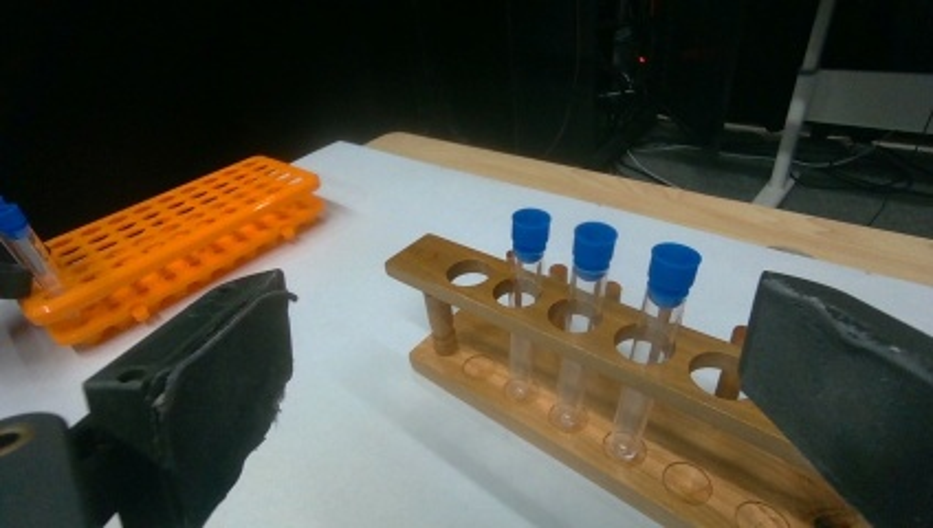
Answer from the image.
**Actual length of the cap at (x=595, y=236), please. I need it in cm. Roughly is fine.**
2cm

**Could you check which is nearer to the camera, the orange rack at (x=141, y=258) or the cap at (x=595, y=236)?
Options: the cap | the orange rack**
the cap

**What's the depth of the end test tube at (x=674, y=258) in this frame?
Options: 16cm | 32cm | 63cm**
16cm

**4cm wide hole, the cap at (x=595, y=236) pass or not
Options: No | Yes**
Yes

